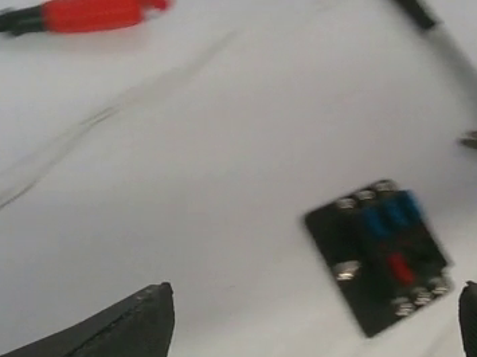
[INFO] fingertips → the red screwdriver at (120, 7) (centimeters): 26
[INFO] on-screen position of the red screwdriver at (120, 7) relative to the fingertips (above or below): above
